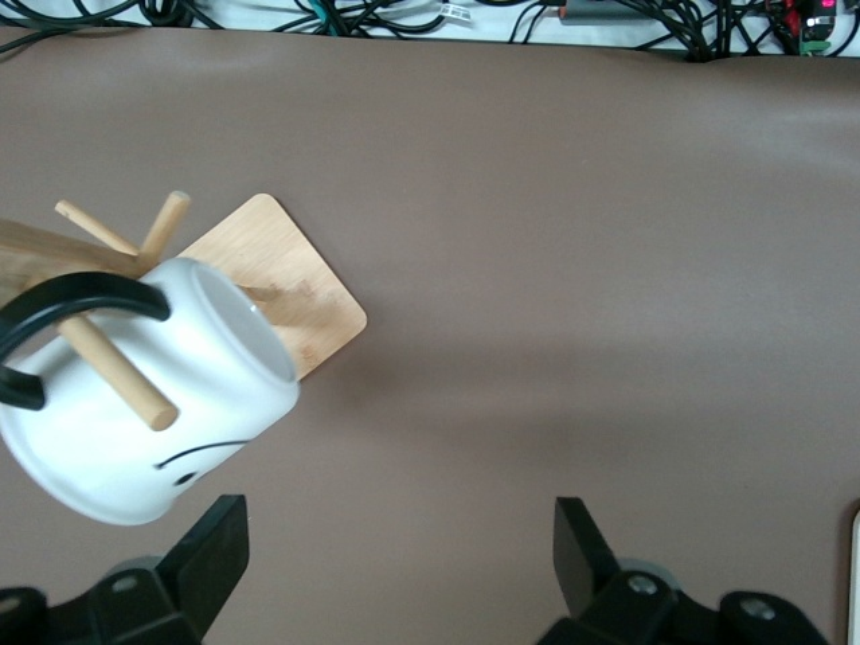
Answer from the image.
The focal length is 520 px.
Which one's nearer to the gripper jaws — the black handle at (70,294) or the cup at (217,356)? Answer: The cup is nearer.
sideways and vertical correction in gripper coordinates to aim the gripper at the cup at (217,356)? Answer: The sideways and vertical offset from the gripper's axis to the cup at (217,356) is 7.4 cm left and 4.8 cm up.
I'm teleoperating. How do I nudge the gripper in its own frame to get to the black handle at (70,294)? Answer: Move 11.1 cm left, 7.2 cm up and 1.4 cm forward.
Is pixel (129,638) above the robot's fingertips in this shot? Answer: No.
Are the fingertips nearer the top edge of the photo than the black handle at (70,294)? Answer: No.
